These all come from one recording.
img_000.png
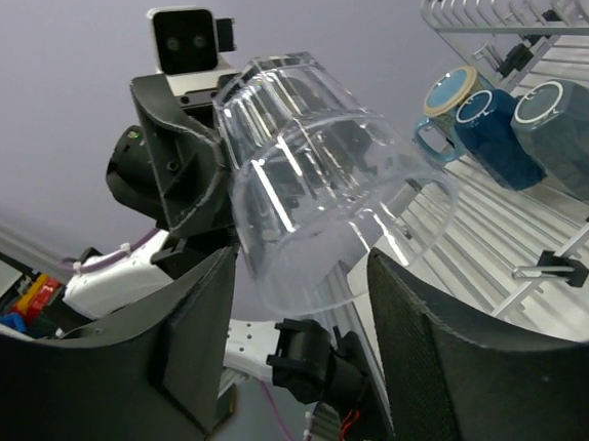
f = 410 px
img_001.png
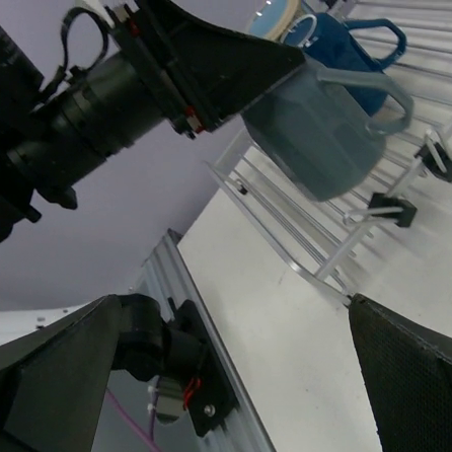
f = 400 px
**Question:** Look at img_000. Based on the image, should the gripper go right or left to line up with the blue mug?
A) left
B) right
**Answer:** B

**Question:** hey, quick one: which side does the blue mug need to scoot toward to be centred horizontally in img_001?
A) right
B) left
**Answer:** B

